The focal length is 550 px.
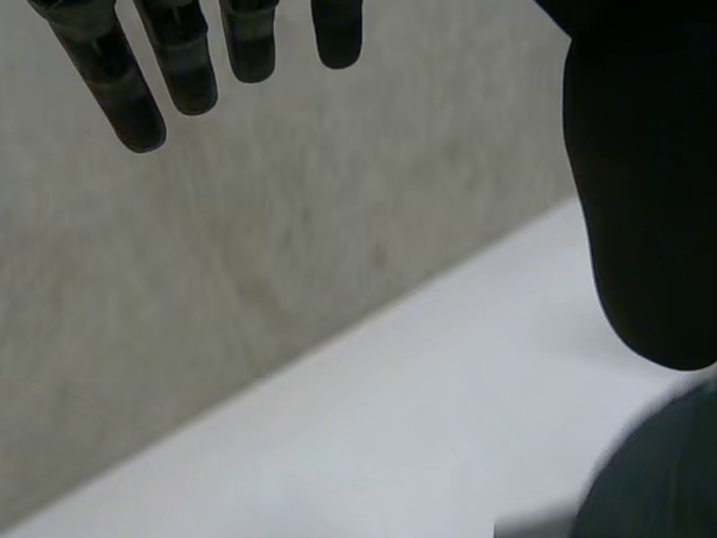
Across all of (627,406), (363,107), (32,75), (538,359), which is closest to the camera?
(627,406)

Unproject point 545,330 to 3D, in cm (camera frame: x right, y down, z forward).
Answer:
(17.5, 5.7, 51.0)

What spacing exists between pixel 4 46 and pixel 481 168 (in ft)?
2.090

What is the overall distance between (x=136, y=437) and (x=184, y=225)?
0.249 meters

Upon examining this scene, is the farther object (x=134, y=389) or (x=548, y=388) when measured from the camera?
(x=134, y=389)

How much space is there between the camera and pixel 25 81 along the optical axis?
22.02 inches

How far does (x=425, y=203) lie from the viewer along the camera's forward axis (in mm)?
807

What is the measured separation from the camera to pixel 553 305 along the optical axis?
55.7 cm

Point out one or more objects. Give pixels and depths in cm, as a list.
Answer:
- grey concrete wall [120,323]: 60.8 cm

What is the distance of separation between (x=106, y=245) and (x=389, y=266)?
1.217 feet

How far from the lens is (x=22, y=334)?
56.3cm

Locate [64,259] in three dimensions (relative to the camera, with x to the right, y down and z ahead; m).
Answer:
(-0.315, -0.010, 0.580)

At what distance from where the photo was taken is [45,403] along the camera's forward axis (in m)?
0.574

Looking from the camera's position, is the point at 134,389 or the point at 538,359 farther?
the point at 134,389

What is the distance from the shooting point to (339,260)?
741mm

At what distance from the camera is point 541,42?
0.915 m

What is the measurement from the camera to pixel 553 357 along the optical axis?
458 mm

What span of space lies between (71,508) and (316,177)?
0.469m
